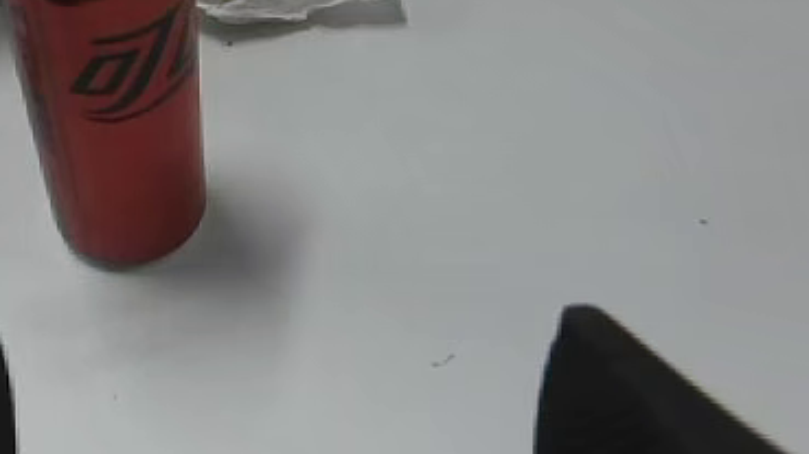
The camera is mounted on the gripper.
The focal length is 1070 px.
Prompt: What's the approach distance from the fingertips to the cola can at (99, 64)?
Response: 7.4 in

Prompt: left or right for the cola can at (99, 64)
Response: Left

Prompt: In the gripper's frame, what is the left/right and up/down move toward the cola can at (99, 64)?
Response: Left: 1.9 in / down: 0.9 in

